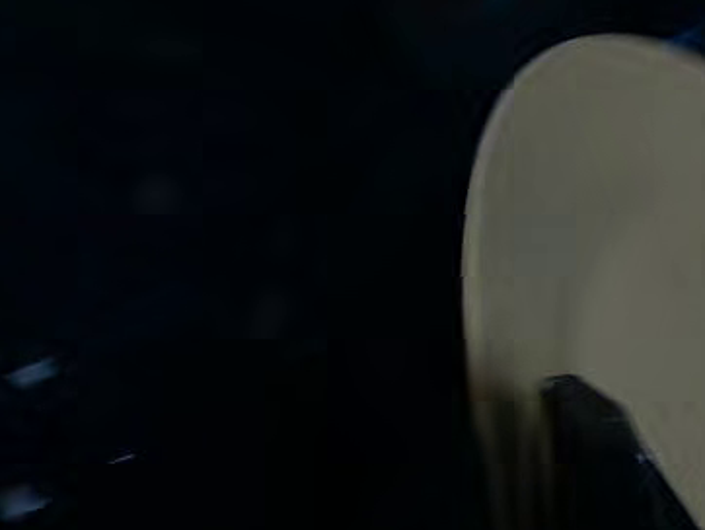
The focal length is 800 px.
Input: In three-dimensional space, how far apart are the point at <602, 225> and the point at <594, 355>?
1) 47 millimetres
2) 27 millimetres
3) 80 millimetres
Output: 2
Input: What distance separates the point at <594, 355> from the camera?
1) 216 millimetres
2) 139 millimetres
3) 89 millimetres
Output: 2
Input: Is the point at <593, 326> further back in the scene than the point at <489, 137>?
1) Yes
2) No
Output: 1
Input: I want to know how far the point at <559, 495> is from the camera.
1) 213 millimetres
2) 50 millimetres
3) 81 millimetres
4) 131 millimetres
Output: 3
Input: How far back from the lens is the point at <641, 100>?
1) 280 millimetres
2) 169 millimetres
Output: 2
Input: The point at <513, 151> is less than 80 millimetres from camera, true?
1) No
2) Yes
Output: 1
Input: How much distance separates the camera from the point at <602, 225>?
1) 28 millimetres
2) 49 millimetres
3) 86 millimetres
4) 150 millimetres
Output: 4
